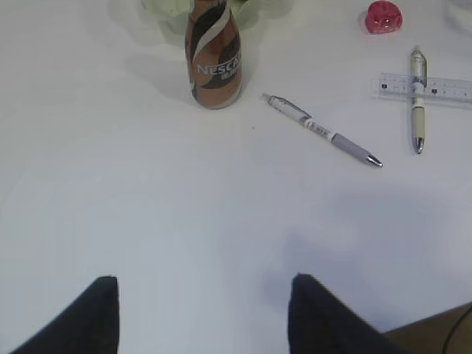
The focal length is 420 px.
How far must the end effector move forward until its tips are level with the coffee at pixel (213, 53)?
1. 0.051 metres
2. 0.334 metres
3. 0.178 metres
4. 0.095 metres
2

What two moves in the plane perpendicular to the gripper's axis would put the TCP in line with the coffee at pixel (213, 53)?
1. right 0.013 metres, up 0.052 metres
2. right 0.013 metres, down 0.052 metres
1

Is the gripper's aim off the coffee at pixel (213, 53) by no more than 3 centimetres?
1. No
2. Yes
1

